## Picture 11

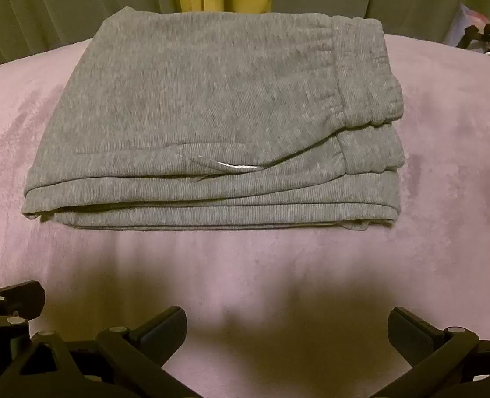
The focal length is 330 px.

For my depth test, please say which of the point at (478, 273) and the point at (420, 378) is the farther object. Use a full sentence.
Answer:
Of the point at (478, 273) and the point at (420, 378), the one with the larger depth is the point at (478, 273).
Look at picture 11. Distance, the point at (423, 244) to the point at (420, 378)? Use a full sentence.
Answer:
The point at (423, 244) and the point at (420, 378) are 21.3 centimetres apart.
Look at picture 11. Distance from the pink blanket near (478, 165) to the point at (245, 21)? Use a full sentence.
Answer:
As the crow flies, the point at (245, 21) to the pink blanket near (478, 165) is 28.5 centimetres.
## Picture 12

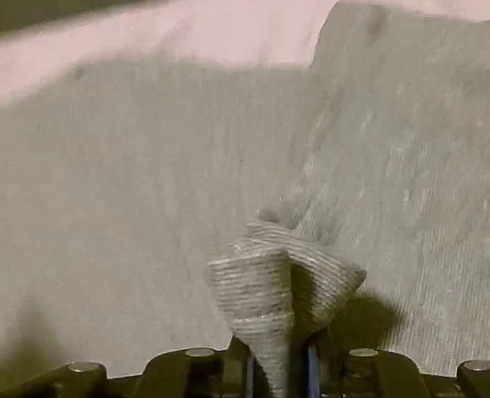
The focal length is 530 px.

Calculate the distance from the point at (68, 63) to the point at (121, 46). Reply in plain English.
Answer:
Straight-line distance, the point at (68, 63) to the point at (121, 46): 6.4 centimetres.
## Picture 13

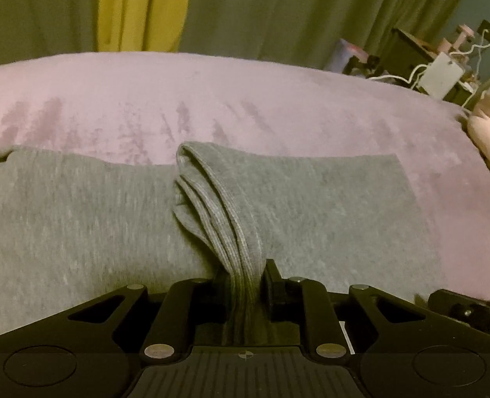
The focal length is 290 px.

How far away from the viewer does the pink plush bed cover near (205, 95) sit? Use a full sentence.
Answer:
From the lens, the pink plush bed cover near (205, 95) is about 31.3 centimetres away.
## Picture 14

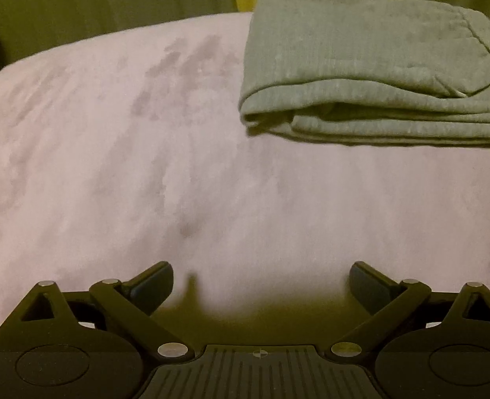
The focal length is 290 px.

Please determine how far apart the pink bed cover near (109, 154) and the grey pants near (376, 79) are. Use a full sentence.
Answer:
The direct distance between the pink bed cover near (109, 154) and the grey pants near (376, 79) works out to 24.0 centimetres.
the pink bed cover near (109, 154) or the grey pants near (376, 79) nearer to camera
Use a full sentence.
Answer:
Of the pink bed cover near (109, 154) and the grey pants near (376, 79), the lower depth value goes to the grey pants.
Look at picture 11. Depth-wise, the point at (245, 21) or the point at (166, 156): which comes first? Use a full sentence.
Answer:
Between the point at (245, 21) and the point at (166, 156), the one closer to the camera is the point at (166, 156).
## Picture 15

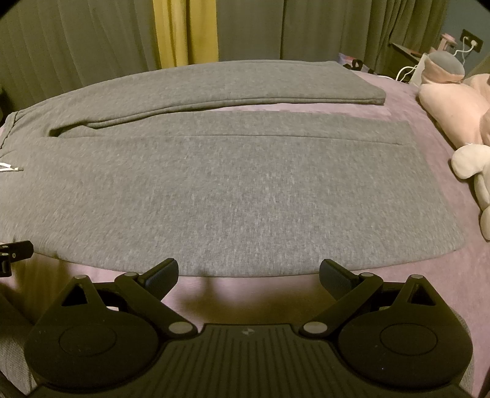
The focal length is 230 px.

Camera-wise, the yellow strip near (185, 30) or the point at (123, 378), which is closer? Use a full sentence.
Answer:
In the comparison between the yellow strip near (185, 30) and the point at (123, 378), the closer to the camera is the point at (123, 378).
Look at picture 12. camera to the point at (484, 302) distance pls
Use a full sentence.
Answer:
Relative to the camera, the point at (484, 302) sits at a depth of 18.0 centimetres.
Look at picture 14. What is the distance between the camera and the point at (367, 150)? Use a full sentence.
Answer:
From the lens, the point at (367, 150) is about 23.1 centimetres away.
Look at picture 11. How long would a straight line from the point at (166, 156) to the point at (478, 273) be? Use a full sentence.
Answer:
The distance separating the point at (166, 156) and the point at (478, 273) is roughly 26.9 centimetres.
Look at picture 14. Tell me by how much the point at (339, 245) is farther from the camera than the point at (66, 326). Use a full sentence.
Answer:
The front-to-back separation from the point at (66, 326) back to the point at (339, 245) is 12.5 centimetres.
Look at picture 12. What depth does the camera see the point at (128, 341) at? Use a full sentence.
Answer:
The camera sees the point at (128, 341) at a depth of 21.9 centimetres.
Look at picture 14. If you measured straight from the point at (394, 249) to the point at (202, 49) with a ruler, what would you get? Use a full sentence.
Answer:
The direct distance between the point at (394, 249) and the point at (202, 49) works out to 31.4 centimetres.
